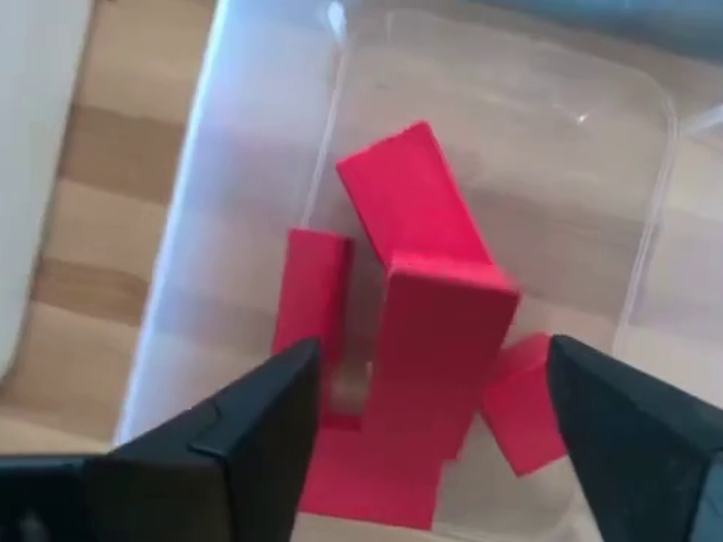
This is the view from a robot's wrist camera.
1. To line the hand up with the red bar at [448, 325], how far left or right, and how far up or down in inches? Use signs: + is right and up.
(0.1, 0.2)
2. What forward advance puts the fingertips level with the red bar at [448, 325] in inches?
0.2
